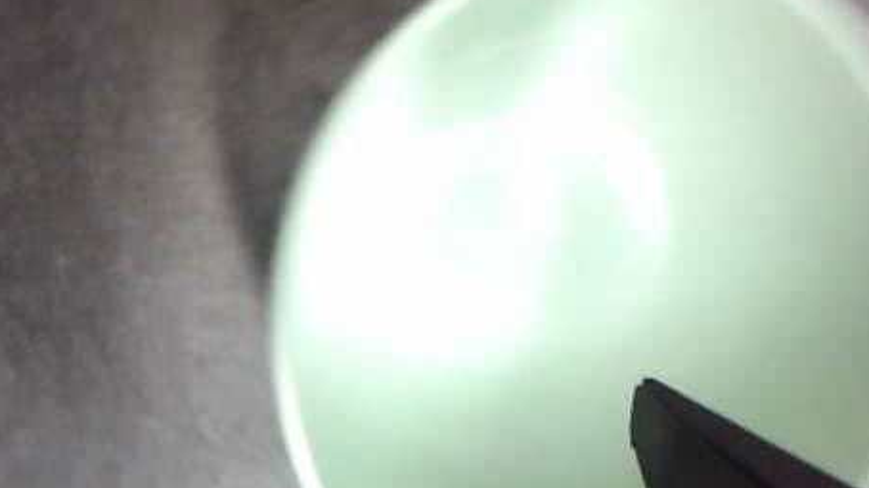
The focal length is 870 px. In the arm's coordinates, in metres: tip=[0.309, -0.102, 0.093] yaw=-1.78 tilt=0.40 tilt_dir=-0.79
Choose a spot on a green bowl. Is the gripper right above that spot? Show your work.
Green bowl: at (621, 161)
Where the gripper would land: (281, 361)
Gap right in the image ≈ 0.092 m
Gap up in the image ≈ 0.036 m
Image right, in the arm's axes = (cos(yaw), sin(yaw)) = (cos(-1.78), sin(-1.78)) = (-0.208, -0.978)
Image up, in the arm's axes = (-sin(yaw), cos(yaw)) = (0.978, -0.208)
Move = gap right · image right + gap up · image up = 0.092 · (-0.208, -0.978) + 0.036 · (0.978, -0.208) = (0.016, -0.097) m
Target = tip + move = (0.309, -0.102) + (0.016, -0.097) = (0.325, -0.199) m
Distance to move = √(0.016² + (-0.097)²) = 0.098 m
Lined up (within 0.02 m)? 0.098 ≥ 0.02, so no
